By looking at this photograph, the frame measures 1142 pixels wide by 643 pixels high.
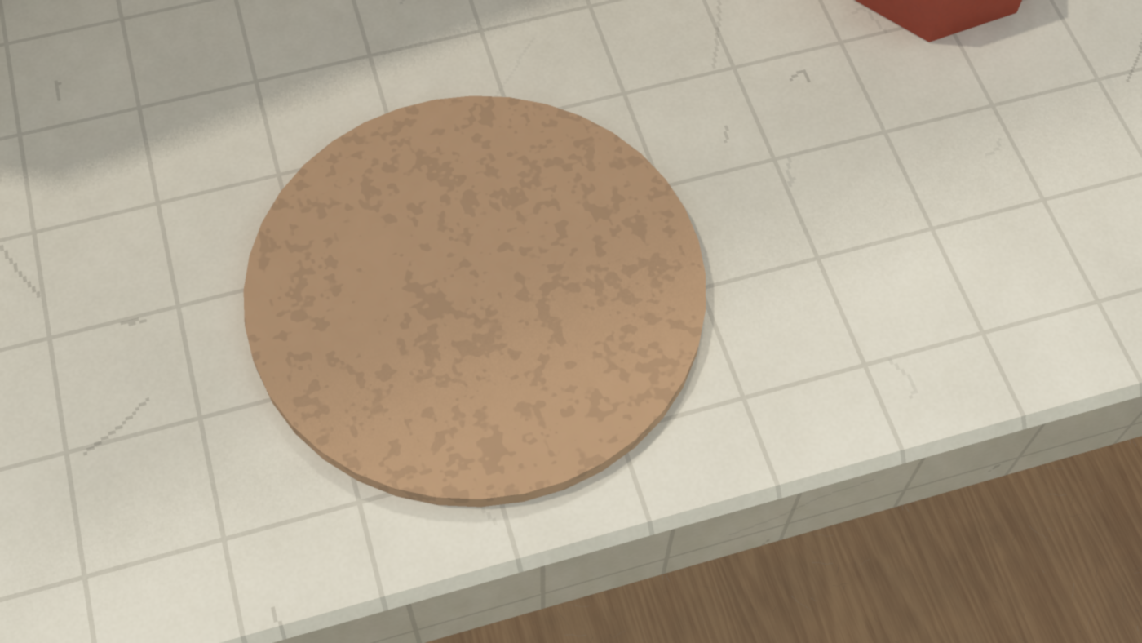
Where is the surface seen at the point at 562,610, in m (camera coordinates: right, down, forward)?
(-0.006, 0.217, 1.077)

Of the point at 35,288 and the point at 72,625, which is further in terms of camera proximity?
the point at 35,288

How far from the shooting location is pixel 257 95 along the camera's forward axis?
0.305 m

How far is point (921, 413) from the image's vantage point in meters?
0.272

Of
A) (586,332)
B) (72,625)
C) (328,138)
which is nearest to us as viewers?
(72,625)

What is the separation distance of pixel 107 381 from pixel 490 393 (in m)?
0.073

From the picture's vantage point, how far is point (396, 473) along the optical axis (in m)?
0.261

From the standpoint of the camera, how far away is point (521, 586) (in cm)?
26.6

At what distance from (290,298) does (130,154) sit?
52mm

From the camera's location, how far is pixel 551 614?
42.32 inches

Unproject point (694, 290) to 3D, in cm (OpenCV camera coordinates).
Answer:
(2.4, -0.6, 28.0)

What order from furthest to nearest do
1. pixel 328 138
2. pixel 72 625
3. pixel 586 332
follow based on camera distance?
pixel 328 138 > pixel 586 332 > pixel 72 625

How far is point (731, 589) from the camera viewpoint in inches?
42.76

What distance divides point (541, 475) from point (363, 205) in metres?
0.068

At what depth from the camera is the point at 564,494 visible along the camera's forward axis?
264 mm

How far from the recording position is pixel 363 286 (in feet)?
0.915

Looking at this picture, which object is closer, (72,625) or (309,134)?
(72,625)

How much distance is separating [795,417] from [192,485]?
113mm

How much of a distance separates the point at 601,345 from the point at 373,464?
4.9 cm

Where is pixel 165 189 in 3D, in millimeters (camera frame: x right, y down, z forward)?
(-83, -27, 294)

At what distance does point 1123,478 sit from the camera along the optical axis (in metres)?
1.133

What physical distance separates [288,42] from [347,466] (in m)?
0.103
